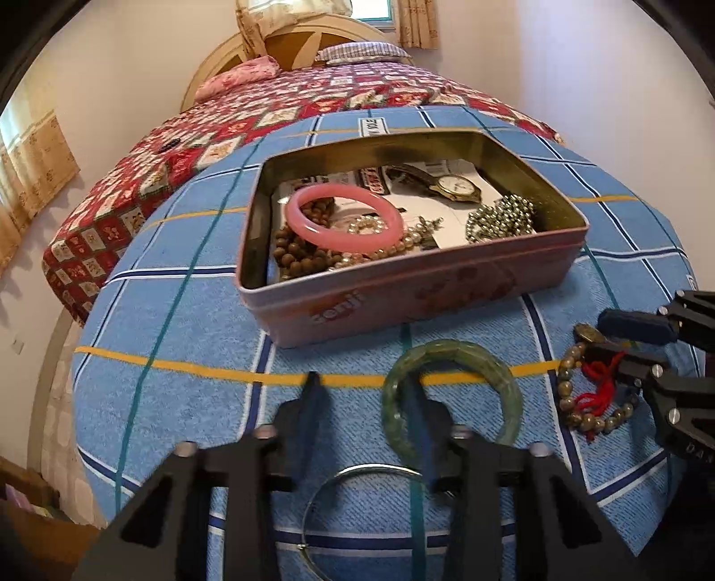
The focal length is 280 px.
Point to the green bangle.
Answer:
[452, 396]

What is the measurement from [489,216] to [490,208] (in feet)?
0.04

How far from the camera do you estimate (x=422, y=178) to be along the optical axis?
199 millimetres

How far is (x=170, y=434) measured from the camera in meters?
0.10

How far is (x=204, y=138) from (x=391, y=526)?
2.168 ft

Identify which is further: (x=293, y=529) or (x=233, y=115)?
(x=233, y=115)

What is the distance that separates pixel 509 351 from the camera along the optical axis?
0.13m

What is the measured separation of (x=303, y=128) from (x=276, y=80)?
1381mm

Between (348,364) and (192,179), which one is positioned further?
(192,179)

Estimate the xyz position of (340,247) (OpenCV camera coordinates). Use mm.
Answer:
(-11, -32, 145)

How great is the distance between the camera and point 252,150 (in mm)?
295

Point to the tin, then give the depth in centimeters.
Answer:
(402,295), 12.5 centimeters

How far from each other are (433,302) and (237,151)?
34.1 centimetres

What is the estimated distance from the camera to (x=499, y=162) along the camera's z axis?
18.8 cm

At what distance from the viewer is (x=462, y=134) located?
0.20 metres

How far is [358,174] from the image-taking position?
221 mm

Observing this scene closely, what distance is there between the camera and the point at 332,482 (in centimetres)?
9.8

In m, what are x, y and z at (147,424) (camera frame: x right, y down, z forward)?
(-0.116, 0.064, 0.106)
